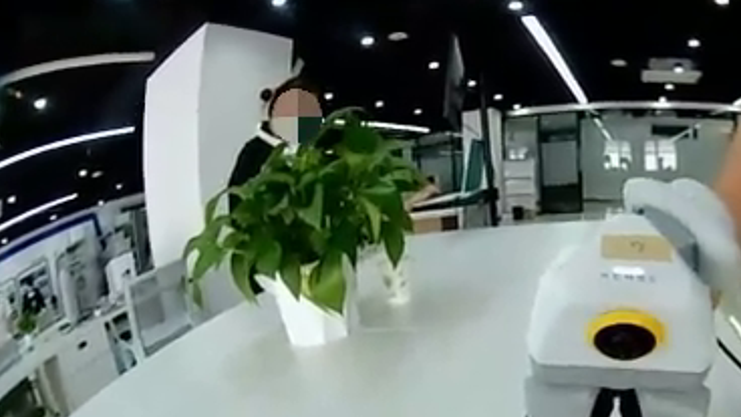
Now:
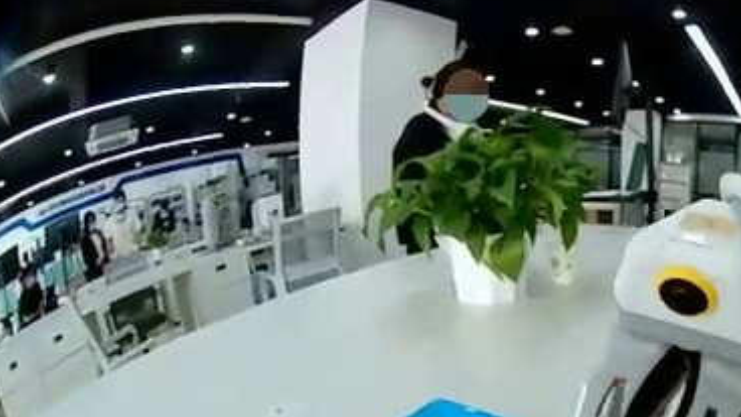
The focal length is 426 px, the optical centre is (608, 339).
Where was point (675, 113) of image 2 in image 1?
[515, 109]
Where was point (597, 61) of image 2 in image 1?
[433, 64]
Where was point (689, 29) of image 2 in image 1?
[526, 19]
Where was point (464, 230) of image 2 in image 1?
[276, 264]
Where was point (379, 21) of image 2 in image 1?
[216, 47]
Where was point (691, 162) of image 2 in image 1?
[534, 155]
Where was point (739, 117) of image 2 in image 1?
[580, 104]
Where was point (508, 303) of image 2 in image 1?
[342, 337]
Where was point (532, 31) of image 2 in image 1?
[368, 40]
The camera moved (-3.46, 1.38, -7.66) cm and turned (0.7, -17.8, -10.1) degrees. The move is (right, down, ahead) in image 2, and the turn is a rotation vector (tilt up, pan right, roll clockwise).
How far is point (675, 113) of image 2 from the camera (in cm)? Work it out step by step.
Same point in image 1: (515, 109)
Lens distortion: too large to triangulate
Estimated depth ≈ 532.1 cm
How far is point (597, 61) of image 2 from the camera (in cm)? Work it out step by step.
Same point in image 1: (433, 64)
Lens distortion: too large to triangulate
Estimated depth ≈ 431.1 cm
